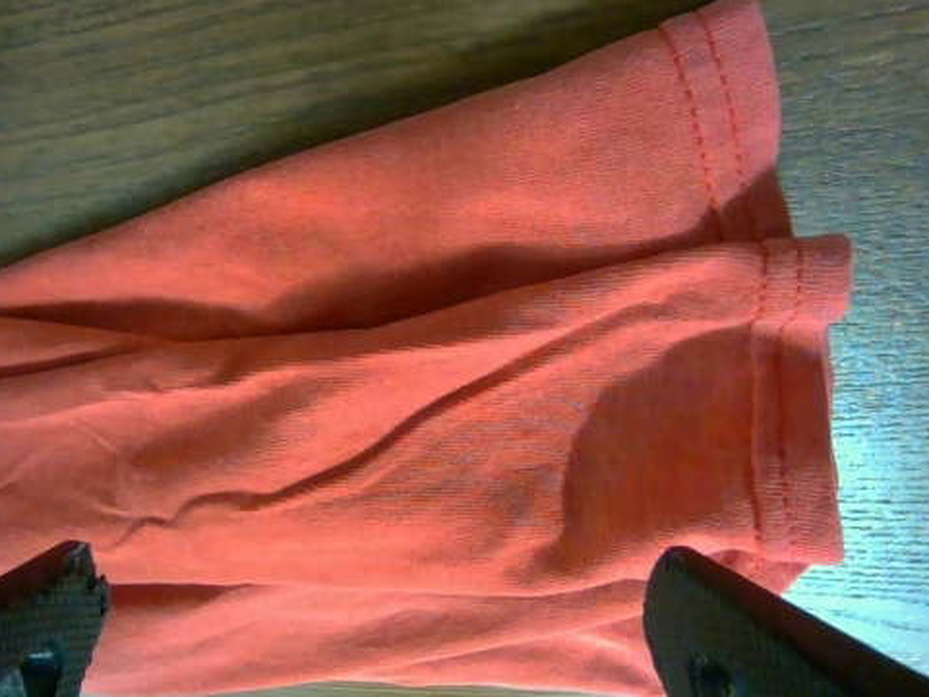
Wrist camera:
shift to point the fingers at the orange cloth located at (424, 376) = right: 1 cm, up: 1 cm
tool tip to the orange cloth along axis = 6 cm
